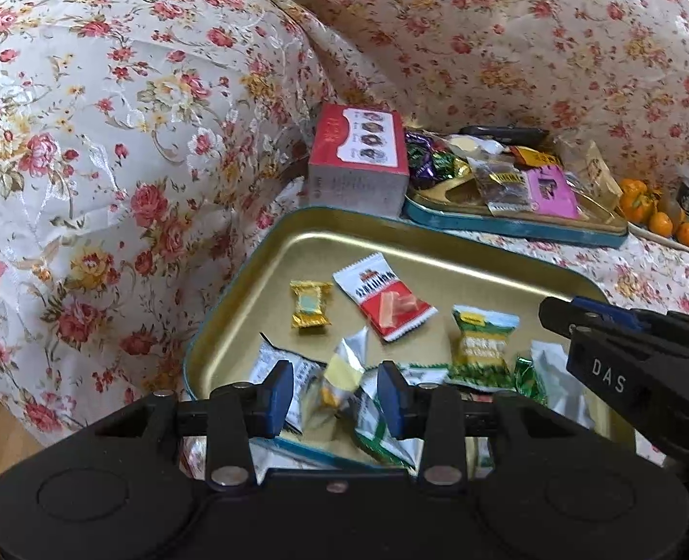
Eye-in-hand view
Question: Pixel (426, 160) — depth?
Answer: approx. 375 mm

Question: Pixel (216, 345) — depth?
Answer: approx. 250 mm

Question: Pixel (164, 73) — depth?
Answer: approx. 202 mm

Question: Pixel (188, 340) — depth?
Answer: approx. 271 mm

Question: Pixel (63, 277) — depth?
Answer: approx. 139 mm

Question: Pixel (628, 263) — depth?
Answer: approx. 345 mm

